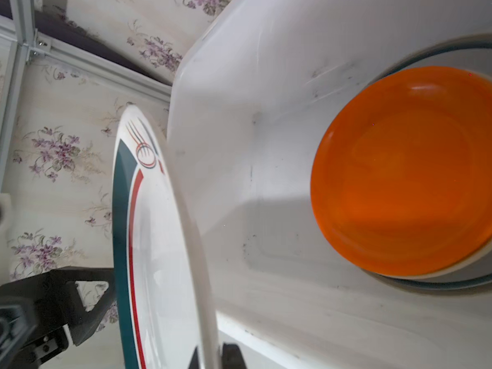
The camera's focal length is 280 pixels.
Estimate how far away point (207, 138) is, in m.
0.44
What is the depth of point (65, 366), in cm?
68.0
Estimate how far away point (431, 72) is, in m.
0.20
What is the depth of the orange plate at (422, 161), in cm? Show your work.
Actual span ≈ 14.9 cm
Edge pixels: (350, 101), (488, 240)
Span in the image = √((488 - 350)² + (240 - 101)²) = 196 px
Distance = focal length · actual span / span in the image = 280 · 14.9 / 196 = 21.3 cm
